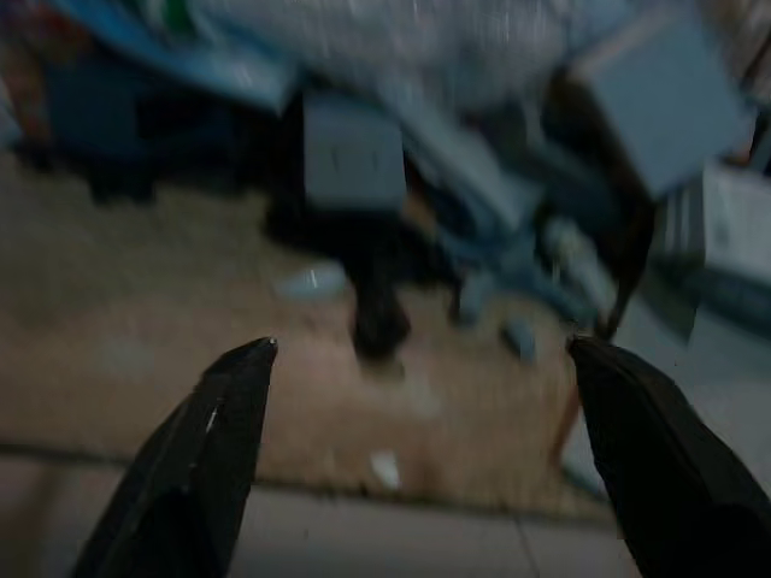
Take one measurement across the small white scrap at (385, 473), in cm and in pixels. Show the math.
Physical size ≈ 1.3 cm
Endpoints: (381, 452), (389, 489)
Apparent size = √((389 - 381)² + (489 - 452)²) = 38 px
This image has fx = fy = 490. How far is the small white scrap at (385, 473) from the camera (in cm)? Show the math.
Depth = focal length · physical size / apparent size = 490 · 1.3 / 38 = 16.8 cm
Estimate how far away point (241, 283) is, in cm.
22.8
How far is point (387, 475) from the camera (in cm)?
16.9
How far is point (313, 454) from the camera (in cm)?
17.0
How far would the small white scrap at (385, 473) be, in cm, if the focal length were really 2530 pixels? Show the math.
Depth = focal length · physical size / apparent size = 2530 · 1.3 / 38 = 86.6 cm
